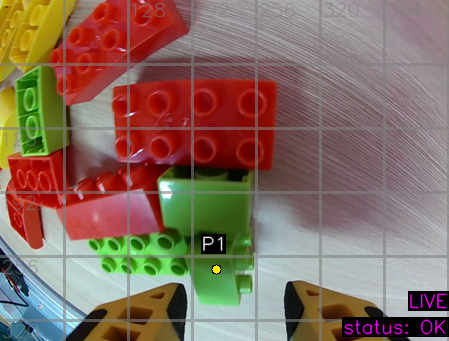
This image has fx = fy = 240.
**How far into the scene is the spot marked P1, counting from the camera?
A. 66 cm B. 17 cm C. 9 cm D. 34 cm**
C.

